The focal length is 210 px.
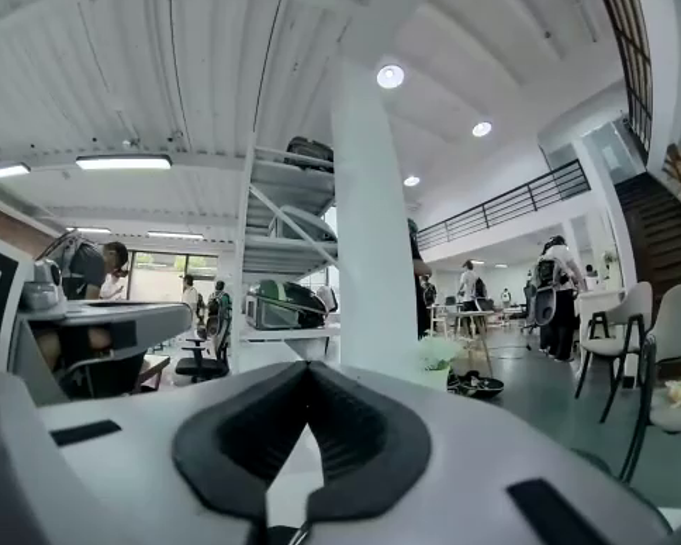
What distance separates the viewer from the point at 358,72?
1005 millimetres

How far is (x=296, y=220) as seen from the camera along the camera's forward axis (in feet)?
3.55

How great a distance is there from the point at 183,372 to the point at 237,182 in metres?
2.67

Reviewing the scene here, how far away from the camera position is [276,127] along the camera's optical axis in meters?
1.83

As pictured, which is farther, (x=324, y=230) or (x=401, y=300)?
(x=324, y=230)

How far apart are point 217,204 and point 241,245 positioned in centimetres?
330.3

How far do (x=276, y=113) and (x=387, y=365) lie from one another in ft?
7.24

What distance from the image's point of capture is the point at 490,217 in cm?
518.3

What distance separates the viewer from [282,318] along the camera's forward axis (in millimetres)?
917

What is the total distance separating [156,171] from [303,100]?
2.35 m

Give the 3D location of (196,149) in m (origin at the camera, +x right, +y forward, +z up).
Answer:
(-1.676, 1.932, 1.455)

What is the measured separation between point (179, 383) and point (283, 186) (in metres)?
2.48

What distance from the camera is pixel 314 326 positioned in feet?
3.45

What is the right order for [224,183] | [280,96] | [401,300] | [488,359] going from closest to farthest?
[401,300], [280,96], [488,359], [224,183]

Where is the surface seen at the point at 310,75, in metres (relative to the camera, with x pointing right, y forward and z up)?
(-0.195, 1.311, 1.590)

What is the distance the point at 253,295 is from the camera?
3.113 ft

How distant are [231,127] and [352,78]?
1.47 metres

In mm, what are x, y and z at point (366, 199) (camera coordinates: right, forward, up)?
(111, 847, 299)

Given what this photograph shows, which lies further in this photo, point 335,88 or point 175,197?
point 175,197

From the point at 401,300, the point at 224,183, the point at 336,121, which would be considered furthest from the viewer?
the point at 224,183

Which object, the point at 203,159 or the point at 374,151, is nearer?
the point at 374,151

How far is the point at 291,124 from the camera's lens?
1829 mm

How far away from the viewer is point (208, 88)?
123.4 centimetres
